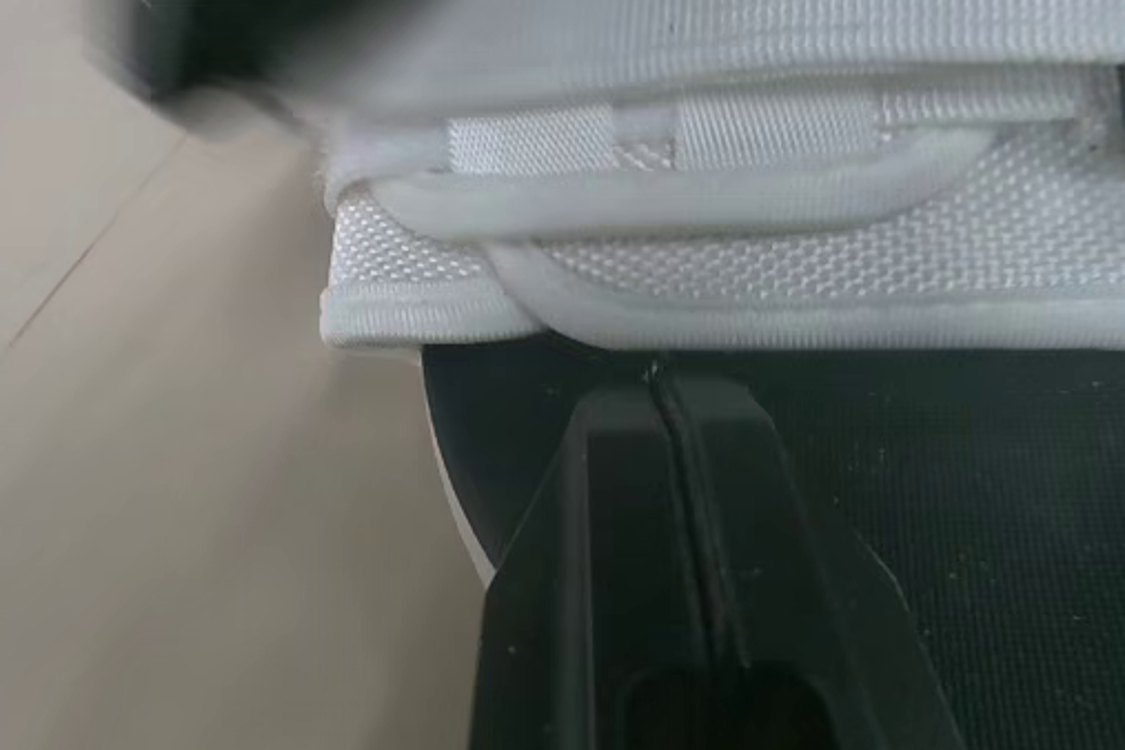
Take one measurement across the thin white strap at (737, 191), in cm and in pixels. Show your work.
True size ≈ 6.8 cm
Edges: (401, 221), (965, 171)
Apparent size = √((965 − 401)² + (221 − 171)²) = 566 px
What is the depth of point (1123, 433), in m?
0.09
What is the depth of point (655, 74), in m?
0.10
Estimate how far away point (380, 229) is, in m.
0.12
